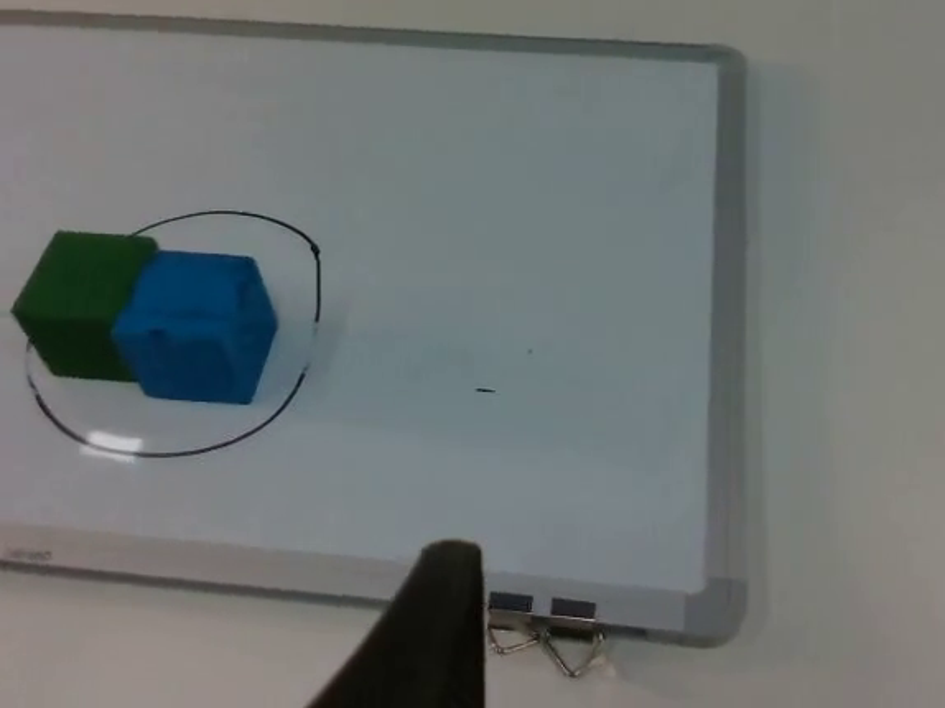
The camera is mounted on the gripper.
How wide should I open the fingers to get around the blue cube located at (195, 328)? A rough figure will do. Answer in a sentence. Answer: Edge to edge, the blue cube located at (195, 328) spans 7 cm.
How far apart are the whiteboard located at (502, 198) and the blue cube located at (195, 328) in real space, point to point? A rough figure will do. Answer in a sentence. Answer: The straight-line distance between the whiteboard located at (502, 198) and the blue cube located at (195, 328) is 19 cm.
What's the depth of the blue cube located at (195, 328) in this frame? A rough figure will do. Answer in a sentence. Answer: Relative to the camera, the blue cube located at (195, 328) sits at a depth of 43 cm.
